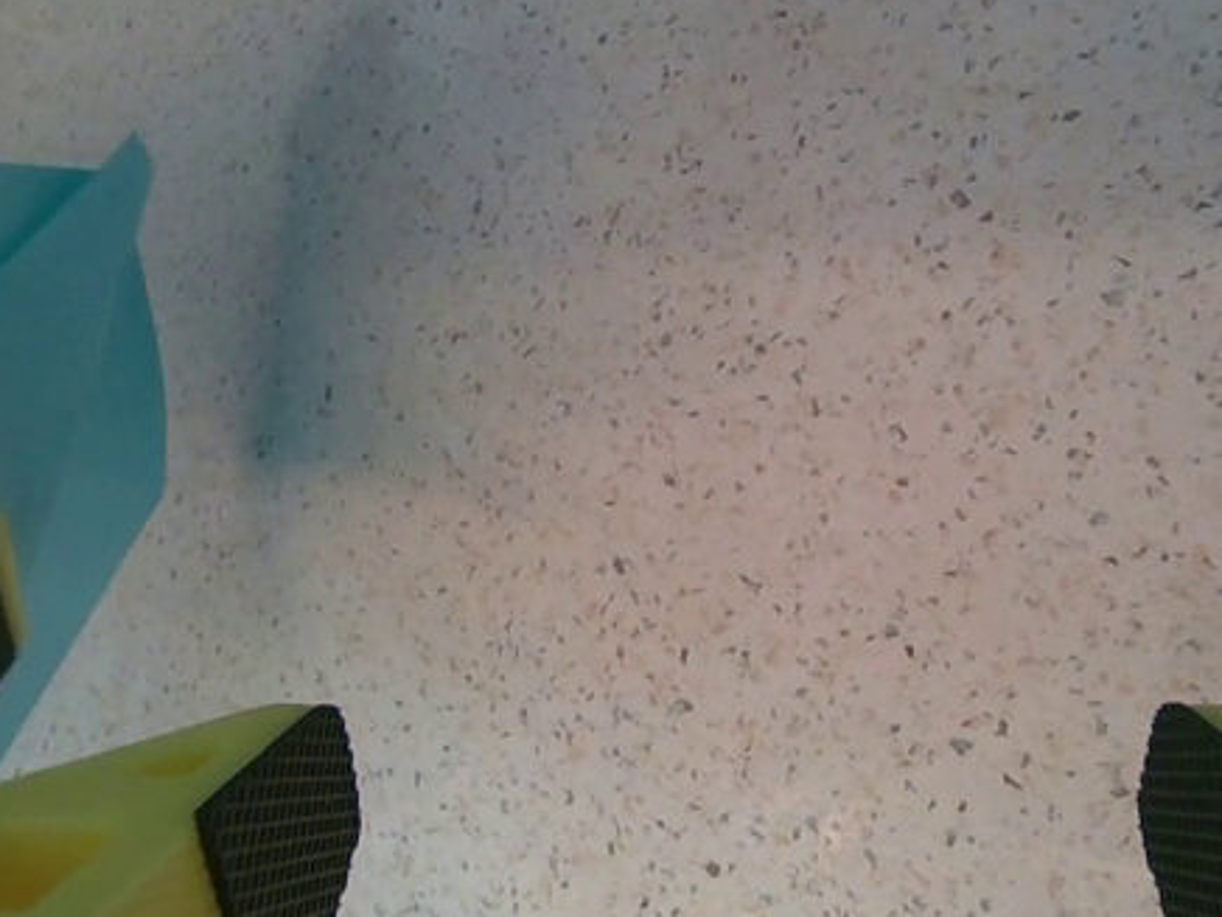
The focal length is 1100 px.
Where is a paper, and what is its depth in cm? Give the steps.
Location: (35, 410)
Opposite edges: (9, 165), (40, 694)
Span in pixels = √((40 − 9)² + (694 − 165)²) = 530 px
Real span ≈ 14.1 cm
Depth = focal length × real span / span in pixels = 1100 × 14.1 / 530 = 29.3 cm
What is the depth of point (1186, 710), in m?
0.086
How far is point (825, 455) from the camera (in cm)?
24.8
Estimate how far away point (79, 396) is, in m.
0.284
